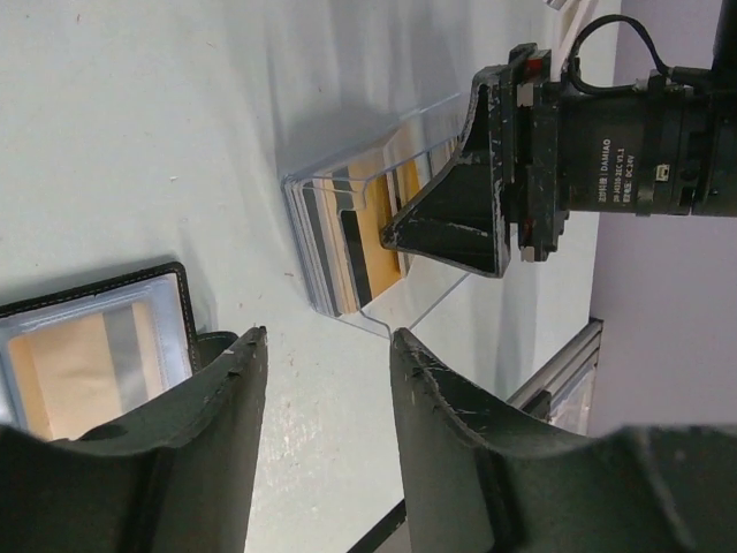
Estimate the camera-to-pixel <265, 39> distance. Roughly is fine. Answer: That's 0.25 meters.
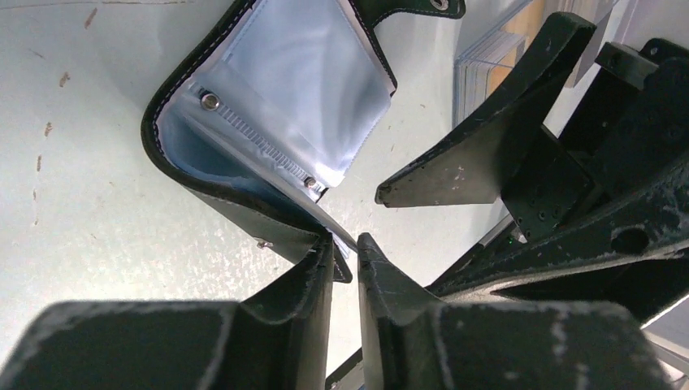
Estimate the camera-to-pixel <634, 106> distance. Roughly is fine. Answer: That's 0.13 meters.
